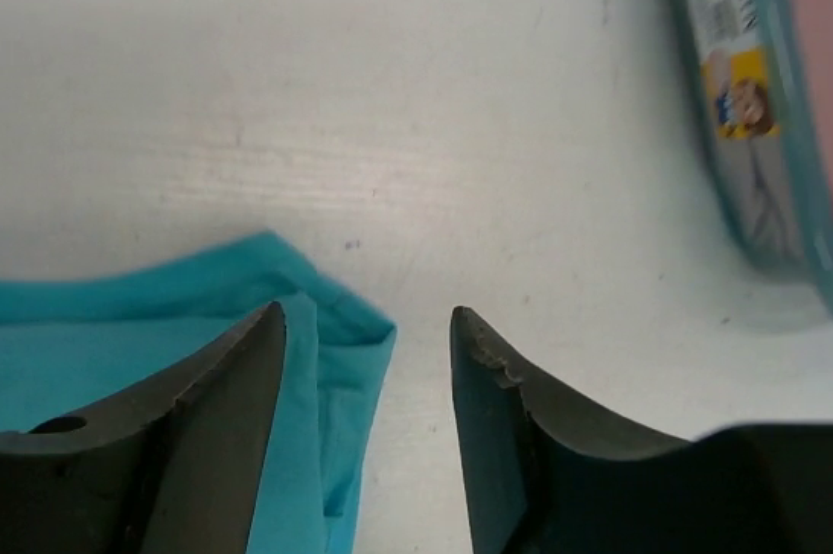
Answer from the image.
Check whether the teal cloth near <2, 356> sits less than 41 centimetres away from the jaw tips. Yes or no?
Yes

